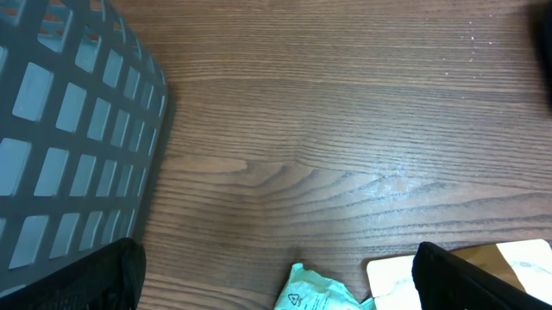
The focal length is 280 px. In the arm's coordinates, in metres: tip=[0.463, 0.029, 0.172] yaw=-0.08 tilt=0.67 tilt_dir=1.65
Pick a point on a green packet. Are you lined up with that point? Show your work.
Green packet: pixel (313, 292)
Where the gripper would land if lowered straight down: (297, 227)
Offset right in the picture ≈ 0.014 m
Offset up in the picture ≈ -0.051 m
Picture right, in the arm's axes = (cos(yaw), sin(yaw)) = (cos(-0.08), sin(-0.08)) = (0.997, -0.080)
Picture up, in the arm's axes = (-sin(yaw), cos(yaw)) = (0.080, 0.997)
Move = offset right * picture right + offset up * picture up = 0.014 * (0.997, -0.080) + (-0.051) * (0.080, 0.997) = (0.010, -0.052) m
Goal = tip + move = (0.463, 0.029) + (0.010, -0.052) = (0.473, -0.023) m
Length of the move = sqrt(0.010^2 + (-0.052)^2) = 0.053 m
Lined up (within 0.02 m)? 0.053 >= 0.02, so no
